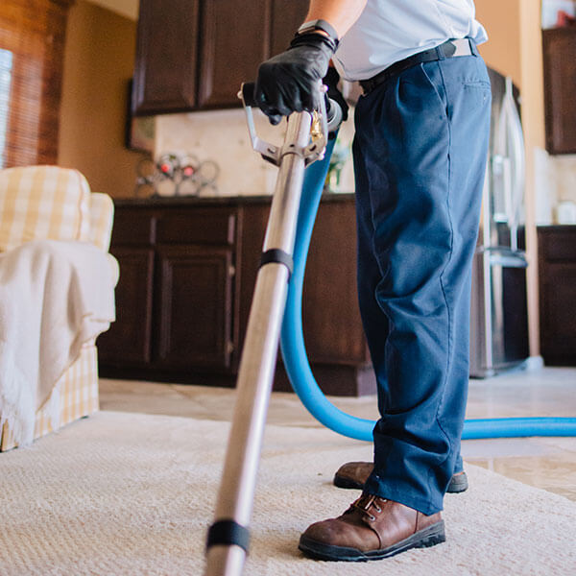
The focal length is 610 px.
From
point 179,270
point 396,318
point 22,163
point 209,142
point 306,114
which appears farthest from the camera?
point 22,163

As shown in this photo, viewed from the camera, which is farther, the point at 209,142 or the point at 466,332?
the point at 209,142

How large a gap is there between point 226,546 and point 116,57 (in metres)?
6.20

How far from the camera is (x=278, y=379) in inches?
119

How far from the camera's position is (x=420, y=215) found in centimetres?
103

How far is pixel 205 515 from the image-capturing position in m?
1.11

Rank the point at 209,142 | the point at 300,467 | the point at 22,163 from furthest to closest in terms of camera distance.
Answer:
the point at 22,163 → the point at 209,142 → the point at 300,467

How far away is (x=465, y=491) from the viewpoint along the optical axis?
128 cm

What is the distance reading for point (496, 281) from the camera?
3.57 meters

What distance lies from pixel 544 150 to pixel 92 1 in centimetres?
425

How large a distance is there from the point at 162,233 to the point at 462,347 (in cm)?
237

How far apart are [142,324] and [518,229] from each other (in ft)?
7.75

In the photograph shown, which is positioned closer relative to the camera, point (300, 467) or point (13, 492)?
point (13, 492)

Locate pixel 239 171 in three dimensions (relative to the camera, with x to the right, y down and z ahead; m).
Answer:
(-0.32, -0.77, 4.04)

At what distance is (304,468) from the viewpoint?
1481 mm

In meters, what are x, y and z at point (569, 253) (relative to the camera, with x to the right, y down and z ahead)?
(2.00, -0.24, 4.33)

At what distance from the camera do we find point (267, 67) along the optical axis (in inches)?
31.0

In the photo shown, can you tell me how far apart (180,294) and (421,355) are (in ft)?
7.72

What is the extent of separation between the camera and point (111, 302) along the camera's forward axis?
1.87 m

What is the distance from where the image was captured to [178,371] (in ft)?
10.6

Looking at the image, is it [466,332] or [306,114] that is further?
[466,332]

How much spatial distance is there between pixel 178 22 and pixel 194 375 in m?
2.21

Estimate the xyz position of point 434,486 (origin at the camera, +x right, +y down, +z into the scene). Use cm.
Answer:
(24, 32, 99)
